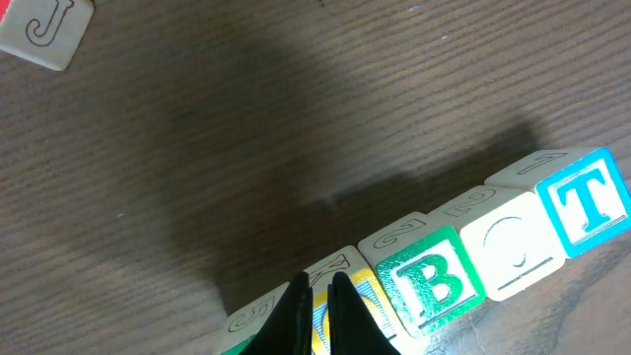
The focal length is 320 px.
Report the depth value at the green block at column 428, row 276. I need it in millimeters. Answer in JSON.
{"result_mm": 106}
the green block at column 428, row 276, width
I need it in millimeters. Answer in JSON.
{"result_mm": 30}
